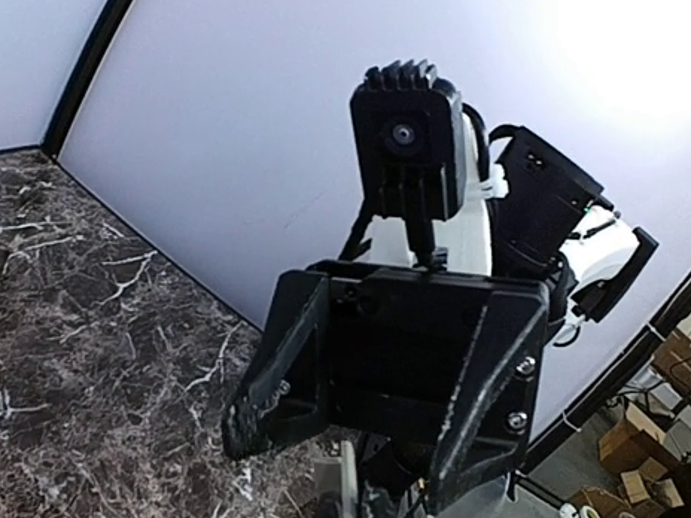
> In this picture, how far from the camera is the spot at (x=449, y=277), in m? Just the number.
0.197
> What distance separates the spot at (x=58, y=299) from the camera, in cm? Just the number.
54.5
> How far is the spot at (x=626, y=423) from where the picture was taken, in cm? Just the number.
314.8
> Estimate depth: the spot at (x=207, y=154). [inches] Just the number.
31.0
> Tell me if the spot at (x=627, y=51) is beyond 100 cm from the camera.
No
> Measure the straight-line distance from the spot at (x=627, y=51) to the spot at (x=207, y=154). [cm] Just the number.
66.0
